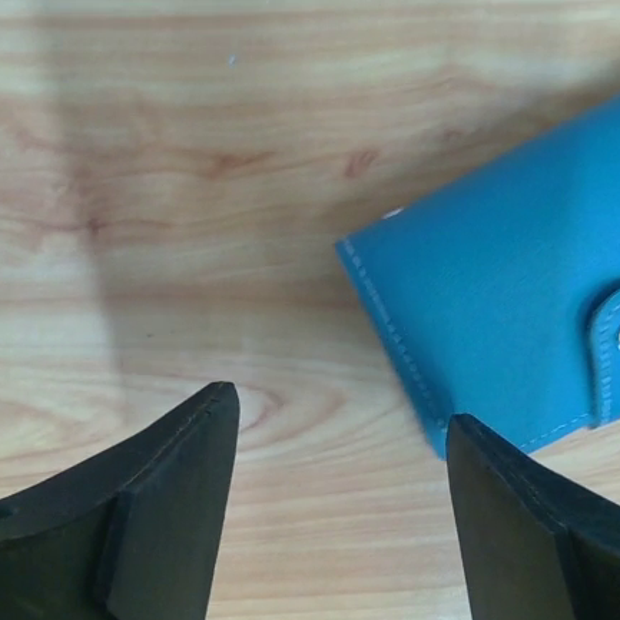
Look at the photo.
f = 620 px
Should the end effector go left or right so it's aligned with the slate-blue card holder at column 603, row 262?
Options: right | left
right
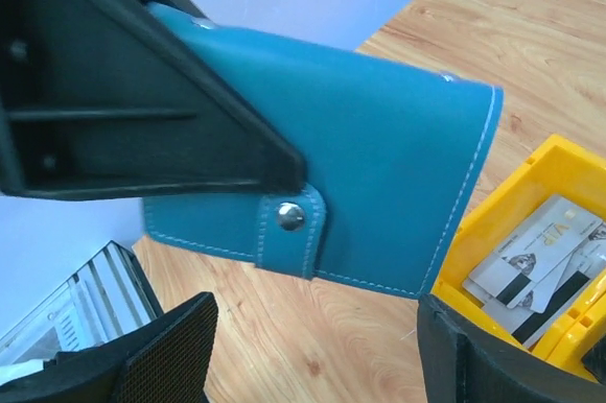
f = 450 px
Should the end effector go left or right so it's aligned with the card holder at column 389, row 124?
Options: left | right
right
